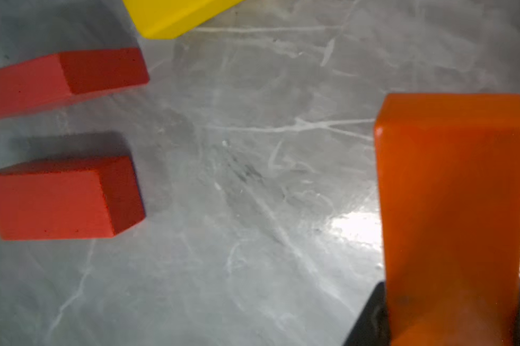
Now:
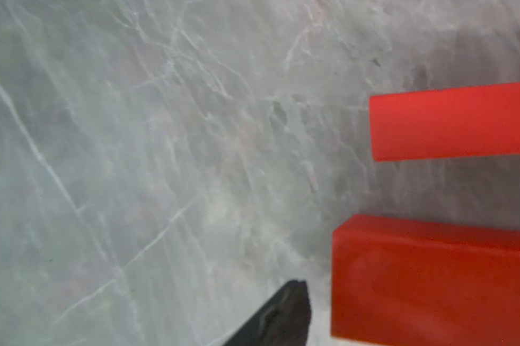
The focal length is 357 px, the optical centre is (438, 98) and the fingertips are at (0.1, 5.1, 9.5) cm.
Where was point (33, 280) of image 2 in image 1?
out of view
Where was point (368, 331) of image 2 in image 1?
[17, 232]
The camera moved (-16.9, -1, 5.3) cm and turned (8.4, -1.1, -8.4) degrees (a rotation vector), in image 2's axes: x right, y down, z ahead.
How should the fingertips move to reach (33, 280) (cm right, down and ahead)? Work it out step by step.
Match in image 1: out of view, so can't triangulate
Depth by eye ≈ 13.7 cm
Right of the camera ≈ -15.6 cm
Down from the camera ≈ 6.5 cm
Offset = (right, down, depth) - fingertips = (-15.6, 6.5, 13.7) - (0.1, 5.1, 9.5) = (-15.7, 1.4, 4.2) cm
Between the fingers? no
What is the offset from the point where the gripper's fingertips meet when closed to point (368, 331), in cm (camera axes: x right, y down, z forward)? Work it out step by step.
Match in image 1: (17, 232)
Lens distortion: small
Corrected for the turn = (17, 232) rotated by (-8.4, 1.1, 8.4) degrees = (-8, 225)
Parallax in x = -8 - 368 = -376 px
Pixels from centre = -8 - 438 = -446 px
Depth = (focal length * move right - pixels from centre * move ahead) / parallax = (357 * (-16.9) - (-446) * 5.3) / (-376) = (-6033.3 - (-2363.8)) / (-376) = -3669.5 / (-376) = 9.8 cm
Right of the camera ≈ -1.9 cm
Down from the camera ≈ 6.0 cm
Offset = (right, down, depth) - fingertips = (-1.9, 6.0, 9.8) - (0.1, 5.1, 9.5) = (-2.0, 0.9, 0.3) cm
Between the fingers? yes
